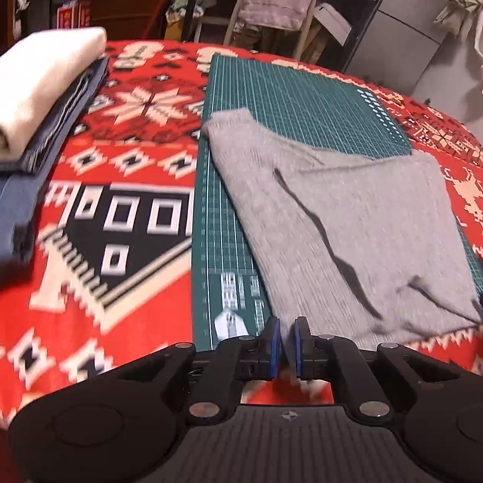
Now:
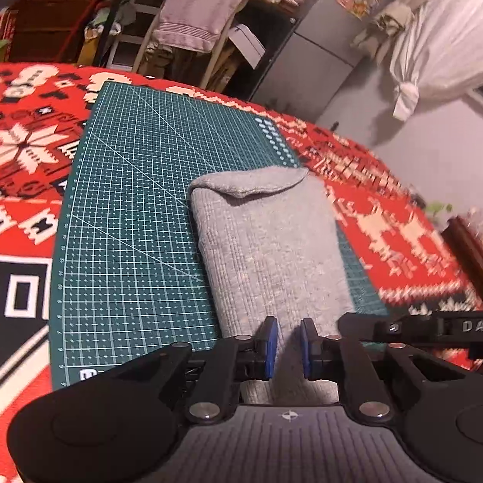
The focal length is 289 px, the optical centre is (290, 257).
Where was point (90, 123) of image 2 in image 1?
[210, 88]
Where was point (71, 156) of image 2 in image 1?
[199, 112]
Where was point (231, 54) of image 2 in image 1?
[318, 32]
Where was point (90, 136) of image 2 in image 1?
[213, 98]
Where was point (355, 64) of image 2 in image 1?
[441, 41]
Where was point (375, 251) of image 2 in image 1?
[470, 212]
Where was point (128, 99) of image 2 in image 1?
[240, 70]
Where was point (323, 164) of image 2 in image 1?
[421, 133]
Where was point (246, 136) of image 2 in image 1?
[351, 104]
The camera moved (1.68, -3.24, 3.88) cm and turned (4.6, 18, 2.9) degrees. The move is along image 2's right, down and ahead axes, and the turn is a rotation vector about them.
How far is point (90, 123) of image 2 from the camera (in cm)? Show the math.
Match in image 1: (210, 88)
Lens distortion: too large to triangulate
Depth by eye: about 22.5 cm
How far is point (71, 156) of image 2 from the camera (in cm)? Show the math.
Match in image 1: (199, 112)
Lens distortion: too large to triangulate
Depth by eye: about 19.2 cm
